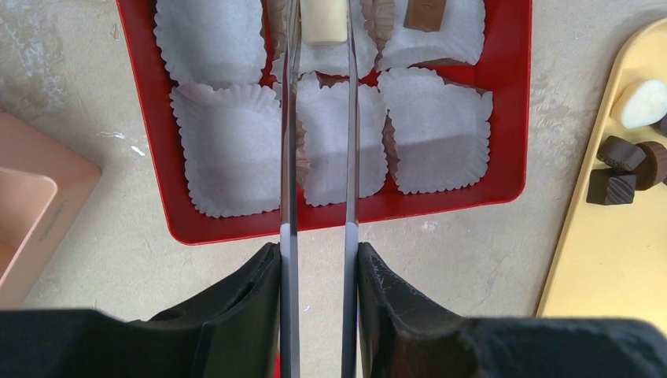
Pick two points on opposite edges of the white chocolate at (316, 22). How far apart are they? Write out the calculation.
Actual span: about 2.2 cm
Endpoints: (301, 22), (346, 22)
Span in pixels = 346 - 301 = 45 px
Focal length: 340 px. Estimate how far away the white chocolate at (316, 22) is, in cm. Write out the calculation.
Depth = focal length * actual span / span in pixels = 340 * 2.2 / 45 = 16.6 cm
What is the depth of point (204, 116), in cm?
21.2
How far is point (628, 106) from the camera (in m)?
0.228
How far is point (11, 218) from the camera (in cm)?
22.6
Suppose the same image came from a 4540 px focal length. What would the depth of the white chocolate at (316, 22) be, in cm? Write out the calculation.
Depth = focal length * actual span / span in pixels = 4540 * 2.2 / 45 = 222.0 cm
